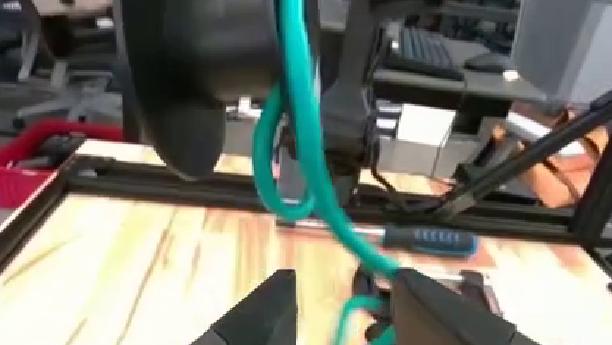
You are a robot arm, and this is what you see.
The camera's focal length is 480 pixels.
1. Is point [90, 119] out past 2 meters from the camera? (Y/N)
Y
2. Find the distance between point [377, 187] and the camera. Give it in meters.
about 0.698 meters
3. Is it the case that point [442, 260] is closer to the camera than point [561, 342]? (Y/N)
N
